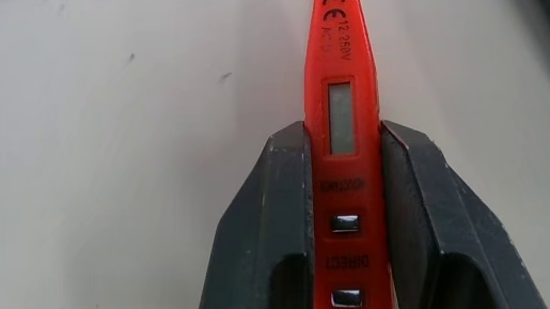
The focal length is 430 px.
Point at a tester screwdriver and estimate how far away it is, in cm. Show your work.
Pixel: (344, 124)
Edges: (306, 112), (378, 108)
Size in pixels = sqrt((378 - 306)^2 + (112 - 108)^2) = 72 px
Real size ≈ 1.6 cm
Distance from the camera = focal length * real size / size in pixels = 430 * 1.6 / 72 = 9.6 cm
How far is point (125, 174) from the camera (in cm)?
10.3
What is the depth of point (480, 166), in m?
0.100
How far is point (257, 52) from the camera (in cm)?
11.6
